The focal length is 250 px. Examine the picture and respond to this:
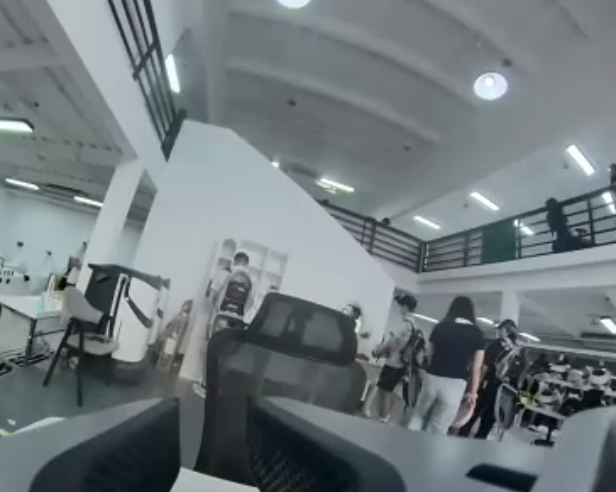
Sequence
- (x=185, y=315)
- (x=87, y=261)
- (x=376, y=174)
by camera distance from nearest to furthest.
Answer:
(x=87, y=261) < (x=185, y=315) < (x=376, y=174)

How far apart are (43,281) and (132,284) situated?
4.264m

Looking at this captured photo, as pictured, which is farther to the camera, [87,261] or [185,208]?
[185,208]

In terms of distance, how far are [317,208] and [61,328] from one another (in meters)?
3.736

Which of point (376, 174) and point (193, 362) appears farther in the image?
point (376, 174)

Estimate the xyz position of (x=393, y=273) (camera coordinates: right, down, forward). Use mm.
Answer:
(1978, 596, 6147)

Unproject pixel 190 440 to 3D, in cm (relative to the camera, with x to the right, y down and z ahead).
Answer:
(-75.9, 145.0, 143.3)

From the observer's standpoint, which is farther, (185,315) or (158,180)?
(158,180)

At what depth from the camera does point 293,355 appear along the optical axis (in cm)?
75.8

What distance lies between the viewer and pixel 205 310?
308.1 cm

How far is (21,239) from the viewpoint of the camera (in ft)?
11.682

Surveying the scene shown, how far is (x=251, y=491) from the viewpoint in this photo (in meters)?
0.362

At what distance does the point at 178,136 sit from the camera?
367.1 cm

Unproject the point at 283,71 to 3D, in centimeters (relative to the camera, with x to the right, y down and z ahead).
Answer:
(-30.7, -388.7, 529.7)

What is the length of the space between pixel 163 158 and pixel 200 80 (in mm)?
2522

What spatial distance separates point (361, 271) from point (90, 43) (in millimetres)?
4211

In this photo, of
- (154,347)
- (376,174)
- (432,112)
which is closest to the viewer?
(154,347)

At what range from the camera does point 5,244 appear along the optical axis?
3324 mm

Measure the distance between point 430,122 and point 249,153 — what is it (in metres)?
4.612

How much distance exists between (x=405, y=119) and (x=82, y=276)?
23.249ft

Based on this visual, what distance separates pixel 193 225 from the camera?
11.143 feet

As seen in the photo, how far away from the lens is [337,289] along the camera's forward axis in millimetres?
3948

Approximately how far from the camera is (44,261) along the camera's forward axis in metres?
3.756
